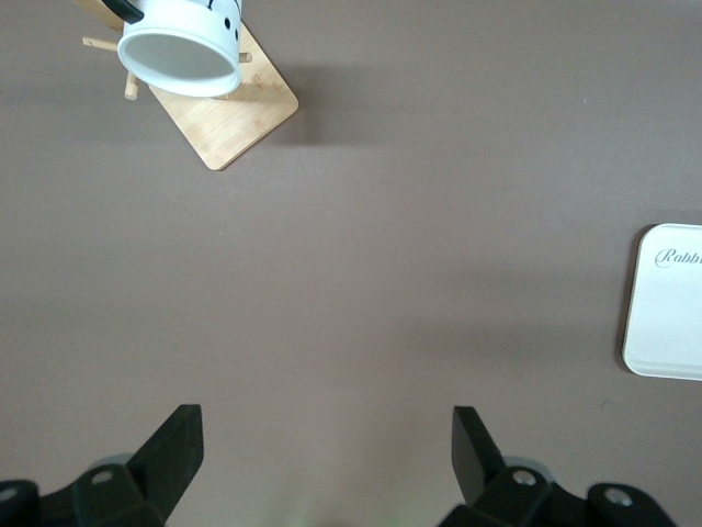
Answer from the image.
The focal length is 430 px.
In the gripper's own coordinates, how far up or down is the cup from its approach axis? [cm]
22.1 up

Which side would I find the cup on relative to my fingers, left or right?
left

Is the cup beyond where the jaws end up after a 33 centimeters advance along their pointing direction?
Nope.

